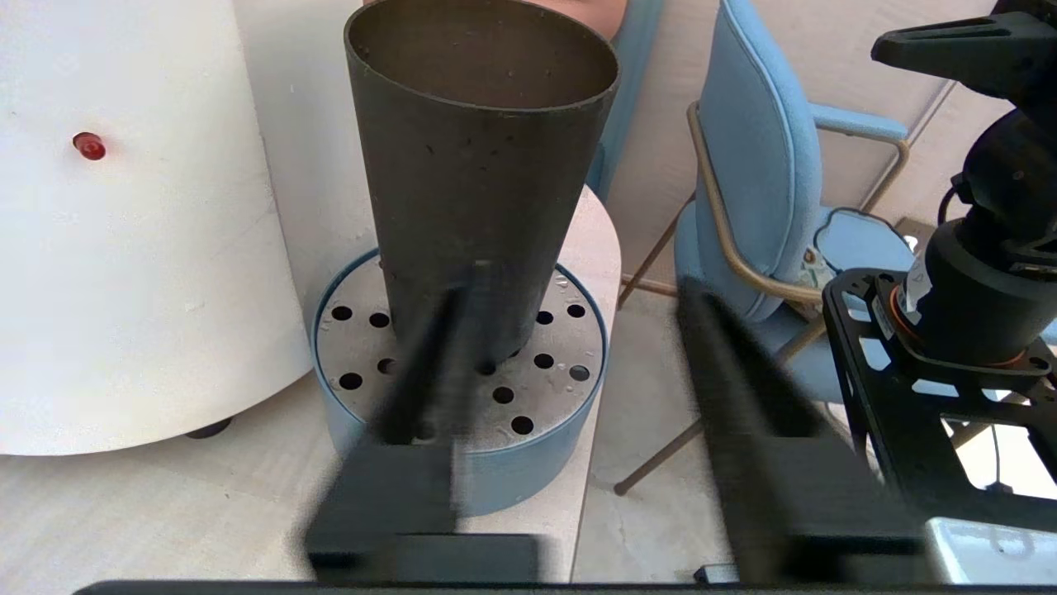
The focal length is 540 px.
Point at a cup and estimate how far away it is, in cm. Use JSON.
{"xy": [480, 181], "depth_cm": 13.9}
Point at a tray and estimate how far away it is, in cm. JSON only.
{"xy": [495, 478], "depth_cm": 20.2}
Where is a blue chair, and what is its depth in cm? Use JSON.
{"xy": [760, 165], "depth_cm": 62.4}
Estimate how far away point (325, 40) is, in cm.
18.3
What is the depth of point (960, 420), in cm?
35.6
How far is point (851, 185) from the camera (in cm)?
114.1
